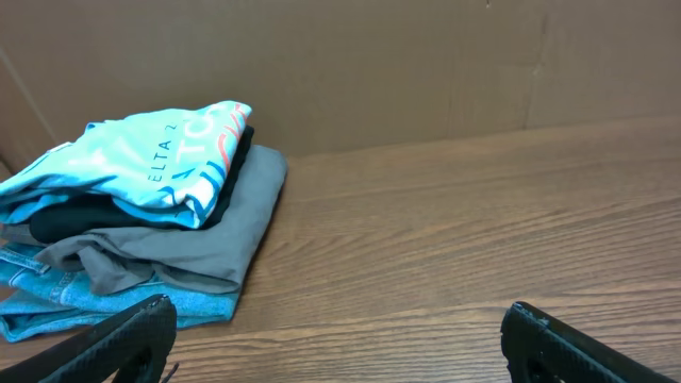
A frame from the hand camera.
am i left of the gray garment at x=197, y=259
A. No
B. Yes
A.
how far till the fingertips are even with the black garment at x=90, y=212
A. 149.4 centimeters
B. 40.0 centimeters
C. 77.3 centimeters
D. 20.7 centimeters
D.
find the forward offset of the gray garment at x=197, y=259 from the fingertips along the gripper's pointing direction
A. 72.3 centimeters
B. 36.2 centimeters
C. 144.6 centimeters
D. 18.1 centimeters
D.
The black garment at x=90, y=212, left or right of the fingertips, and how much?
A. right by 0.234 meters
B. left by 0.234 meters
B.
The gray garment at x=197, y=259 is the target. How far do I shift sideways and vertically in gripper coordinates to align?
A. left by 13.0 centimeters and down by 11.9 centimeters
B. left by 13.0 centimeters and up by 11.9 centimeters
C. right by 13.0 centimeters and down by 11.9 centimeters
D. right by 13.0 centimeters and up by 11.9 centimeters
A.
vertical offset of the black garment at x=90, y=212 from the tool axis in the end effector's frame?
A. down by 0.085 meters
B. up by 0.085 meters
A.
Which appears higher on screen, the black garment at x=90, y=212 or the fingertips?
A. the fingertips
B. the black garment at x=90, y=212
B.
